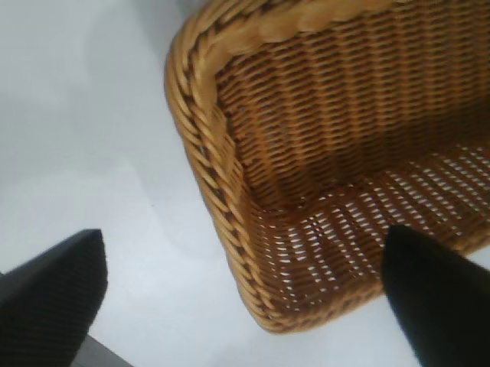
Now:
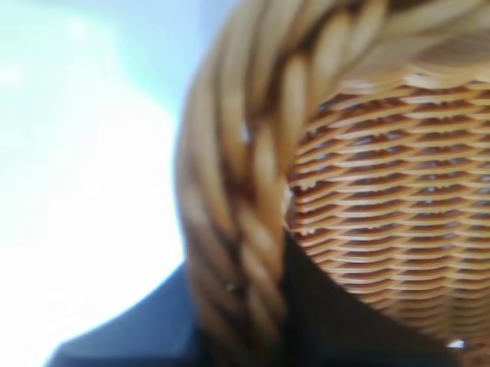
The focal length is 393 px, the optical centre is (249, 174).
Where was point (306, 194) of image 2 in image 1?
[235, 116]
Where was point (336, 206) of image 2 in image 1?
[253, 119]
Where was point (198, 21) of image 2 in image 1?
[149, 33]
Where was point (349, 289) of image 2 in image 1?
[275, 166]
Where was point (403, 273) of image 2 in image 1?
[302, 148]
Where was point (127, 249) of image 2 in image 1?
[141, 178]
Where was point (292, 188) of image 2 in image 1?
[226, 114]
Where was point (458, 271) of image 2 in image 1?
[331, 139]
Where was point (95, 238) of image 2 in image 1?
[120, 176]
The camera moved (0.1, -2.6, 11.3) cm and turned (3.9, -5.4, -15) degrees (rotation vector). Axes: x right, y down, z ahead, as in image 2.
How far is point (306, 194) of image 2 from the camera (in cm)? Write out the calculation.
Match in image 1: (235, 116)
Lens distortion: small
Without the rotation = (235, 116) rotated by (-3.9, 5.4, 15) degrees = (284, 146)
Disparity in y = 146 - 194 = -48 px
Pixels from centre = 146 - 174 = -28 px
Depth = (focal length · move down - pixels from centre · move ahead) / disparity = (393 · (-2.6) - (-28) · 11.3) / (-48) = (-1021.8 - (-316.4)) / (-48) = -705.4 / (-48) = 14.7 cm
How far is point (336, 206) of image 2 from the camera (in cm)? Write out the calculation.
Match in image 1: (253, 119)
Lens distortion: small
Without the rotation = (253, 119) rotated by (-3.9, 5.4, 15) degrees = (300, 153)
Disparity in y = 153 - 206 = -53 px
Pixels from centre = 153 - 174 = -21 px
Depth = (focal length · move down - pixels from centre · move ahead) / disparity = (393 · (-2.6) - (-21) · 11.3) / (-53) = (-1021.8 - (-237.3)) / (-53) = -784.5 / (-53) = 14.8 cm
